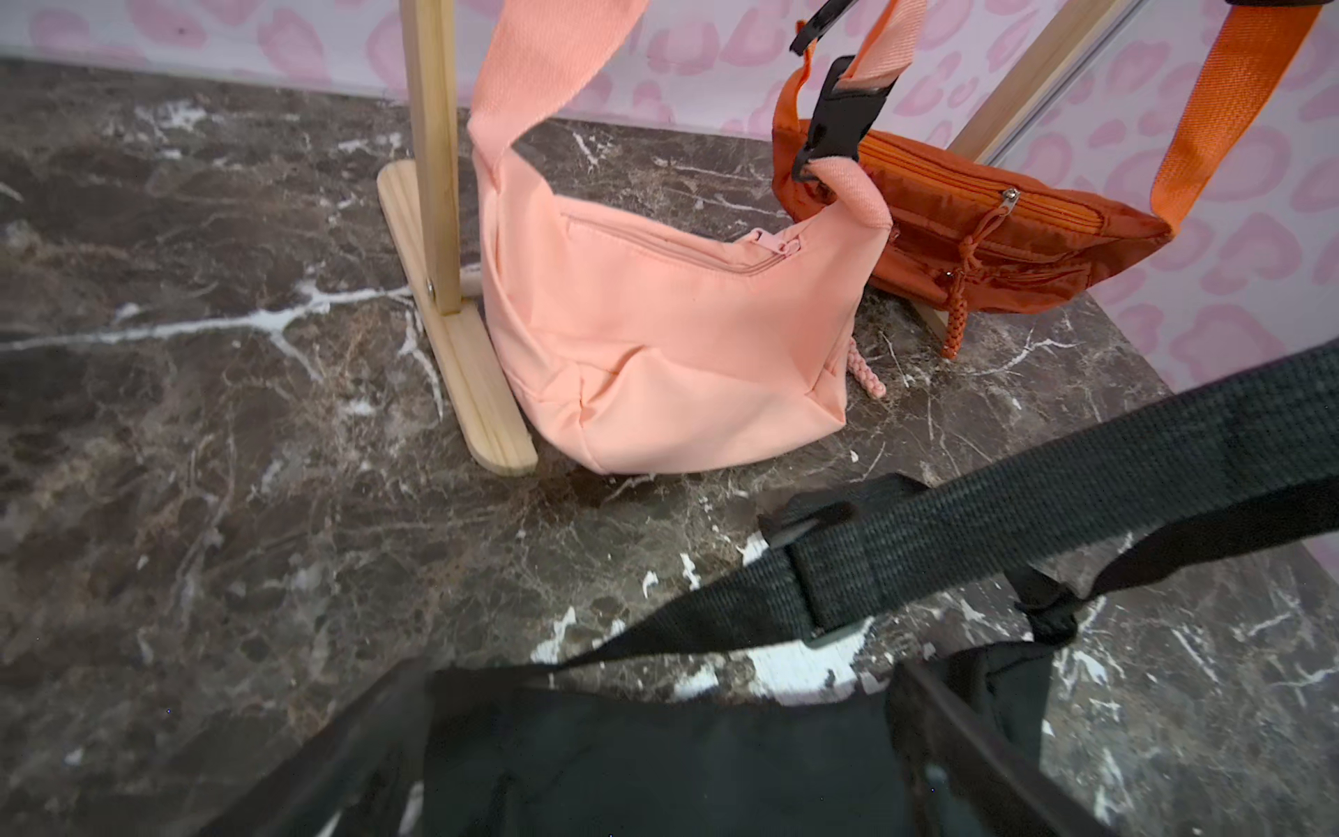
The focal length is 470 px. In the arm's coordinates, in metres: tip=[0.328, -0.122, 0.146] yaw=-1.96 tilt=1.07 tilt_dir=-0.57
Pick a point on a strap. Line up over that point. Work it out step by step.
Strap: at (1016, 500)
Where the gripper would land: (556, 711)
Error right in the image ≈ 0.086 m
Error up in the image ≈ 0.038 m
Image right, in the arm's axes = (cos(yaw), sin(yaw)) = (cos(-1.96), sin(-1.96)) = (-0.379, -0.925)
Image up, in the arm's axes = (-sin(yaw), cos(yaw)) = (0.925, -0.379)
Move = error right · image right + error up · image up = 0.086 · (-0.379, -0.925) + 0.038 · (0.925, -0.379) = (0.003, -0.094) m
New position = tip + move = (0.328, -0.122) + (0.003, -0.094) = (0.331, -0.216) m
Length of the move = √(0.003² + (-0.094)²) = 0.094 m
Lined up already (within 0.02 m)? 0.094 ≥ 0.02, so no
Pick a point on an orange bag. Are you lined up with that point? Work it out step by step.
Orange bag: at (978, 238)
Where the gripper would land: (556, 711)
Error right in the image ≈ 0.297 m
Error up in the image ≈ 0.314 m
Image right, in the arm's axes = (cos(yaw), sin(yaw)) = (cos(-1.96), sin(-1.96)) = (-0.379, -0.925)
Image up, in the arm's axes = (-sin(yaw), cos(yaw)) = (0.925, -0.379)
Move = error right · image right + error up · image up = 0.297 · (-0.379, -0.925) + 0.314 · (0.925, -0.379) = (0.178, -0.394) m
New position = tip + move = (0.328, -0.122) + (0.178, -0.394) = (0.506, -0.516) m
Length of the move = √(0.178² + (-0.394)²) = 0.432 m
Lined up (within 0.02 m)? 0.432 ≥ 0.02, so no
